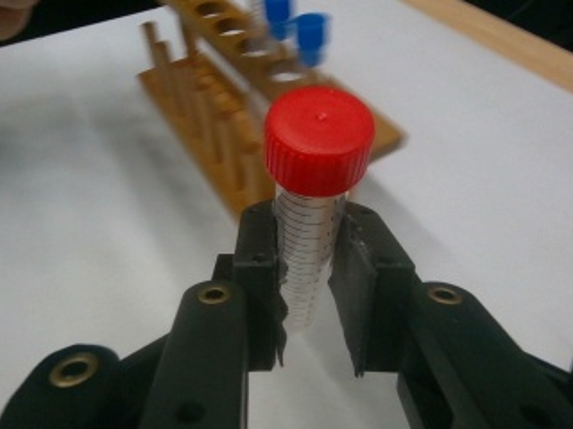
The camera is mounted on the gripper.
The real-world distance between the spot at pixel 437,227 and the spot at pixel 523,79 is approximately 20 centimetres.
The real-world distance between the spot at pixel 421,24 and the spot at pixel 242,190 is approximately 30 centimetres.
The real-world distance between the spot at pixel 171,179 and the spot at pixel 24,100 is approximately 18 centimetres.
The camera is separated from the spot at pixel 523,79 by 35 centimetres.
The distance from the camera to the spot at pixel 437,227 is 25 centimetres.
Judging by eye, the spot at pixel 24,100 is 34 centimetres from the camera.
